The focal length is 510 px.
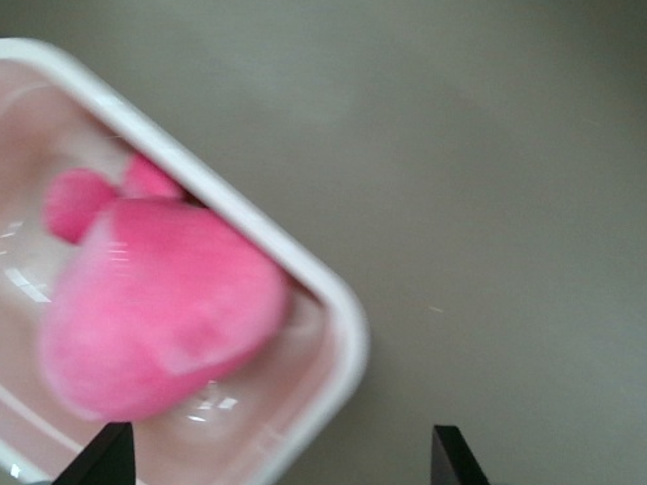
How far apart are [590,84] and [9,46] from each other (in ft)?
1.533

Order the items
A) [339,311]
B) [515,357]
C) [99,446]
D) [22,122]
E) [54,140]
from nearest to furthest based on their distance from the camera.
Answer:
[99,446]
[339,311]
[22,122]
[54,140]
[515,357]

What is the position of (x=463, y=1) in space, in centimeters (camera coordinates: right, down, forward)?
(12.5, -21.4, 45.3)

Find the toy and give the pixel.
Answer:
(154,305)

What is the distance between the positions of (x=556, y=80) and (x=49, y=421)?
51.4cm

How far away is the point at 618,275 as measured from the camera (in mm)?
468

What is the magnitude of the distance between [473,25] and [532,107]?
0.091 m

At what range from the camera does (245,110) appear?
457 mm

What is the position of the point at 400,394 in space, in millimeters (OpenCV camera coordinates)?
(73, 143, 474)

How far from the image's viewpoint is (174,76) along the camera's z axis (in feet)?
1.492

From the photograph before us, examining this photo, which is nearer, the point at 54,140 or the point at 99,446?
the point at 99,446

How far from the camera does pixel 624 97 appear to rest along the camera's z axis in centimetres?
45.9

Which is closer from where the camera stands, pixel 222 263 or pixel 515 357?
pixel 222 263

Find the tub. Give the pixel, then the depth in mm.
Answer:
[337, 319], 330 mm

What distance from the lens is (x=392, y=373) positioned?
47.3 centimetres

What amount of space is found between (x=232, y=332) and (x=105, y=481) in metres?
0.214

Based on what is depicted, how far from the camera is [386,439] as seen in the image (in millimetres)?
476

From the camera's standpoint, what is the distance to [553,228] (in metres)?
0.465

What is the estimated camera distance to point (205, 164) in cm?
46.0
